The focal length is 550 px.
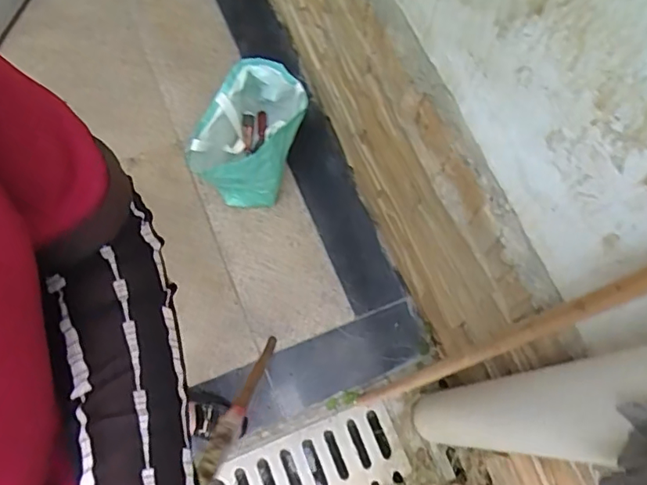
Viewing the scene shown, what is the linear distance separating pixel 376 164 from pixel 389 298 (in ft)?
1.144

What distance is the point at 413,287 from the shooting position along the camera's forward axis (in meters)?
1.397

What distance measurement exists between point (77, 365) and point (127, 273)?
0.054 metres

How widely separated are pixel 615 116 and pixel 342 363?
935 mm

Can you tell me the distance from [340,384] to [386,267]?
0.333 metres

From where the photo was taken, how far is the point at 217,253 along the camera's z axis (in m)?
1.413

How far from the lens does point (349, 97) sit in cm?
133.4

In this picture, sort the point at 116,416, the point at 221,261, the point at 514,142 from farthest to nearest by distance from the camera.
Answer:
the point at 221,261 > the point at 514,142 > the point at 116,416

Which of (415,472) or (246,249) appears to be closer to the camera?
(415,472)

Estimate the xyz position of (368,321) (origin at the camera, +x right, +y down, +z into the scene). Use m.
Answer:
(0.112, 0.200, 1.385)

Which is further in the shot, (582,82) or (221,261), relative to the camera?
(221,261)

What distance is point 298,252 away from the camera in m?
1.451

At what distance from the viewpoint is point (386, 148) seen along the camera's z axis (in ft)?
3.935

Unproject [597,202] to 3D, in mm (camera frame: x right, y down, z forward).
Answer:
(319, -46, 637)

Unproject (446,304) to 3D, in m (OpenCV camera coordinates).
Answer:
(0.267, 0.135, 1.196)

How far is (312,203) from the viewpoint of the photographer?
4.953ft

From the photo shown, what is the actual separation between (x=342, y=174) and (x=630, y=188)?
1.013m

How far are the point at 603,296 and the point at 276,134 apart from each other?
925 millimetres

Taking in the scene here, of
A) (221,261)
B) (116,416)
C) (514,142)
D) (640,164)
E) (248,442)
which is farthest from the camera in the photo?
(221,261)

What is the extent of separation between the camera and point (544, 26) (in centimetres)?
63.4

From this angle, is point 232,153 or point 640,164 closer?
point 640,164

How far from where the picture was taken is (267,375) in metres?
1.315

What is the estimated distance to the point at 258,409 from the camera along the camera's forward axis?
4.256 ft
